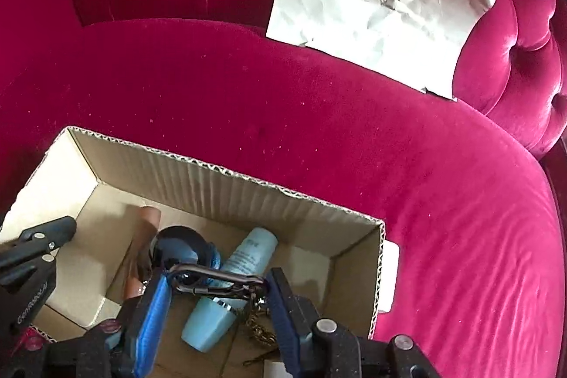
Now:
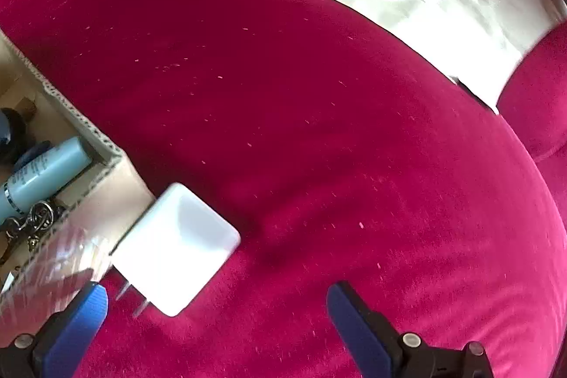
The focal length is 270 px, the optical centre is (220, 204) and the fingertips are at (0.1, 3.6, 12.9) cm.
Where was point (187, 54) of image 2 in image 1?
[279, 137]
